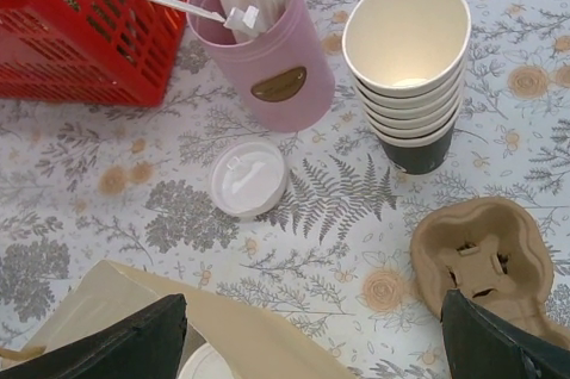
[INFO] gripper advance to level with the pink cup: 32.8 cm
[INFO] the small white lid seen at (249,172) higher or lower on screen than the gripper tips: higher
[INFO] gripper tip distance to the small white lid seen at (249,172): 40.0 cm
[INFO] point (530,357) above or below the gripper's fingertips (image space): below
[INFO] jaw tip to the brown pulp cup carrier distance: 31.8 cm
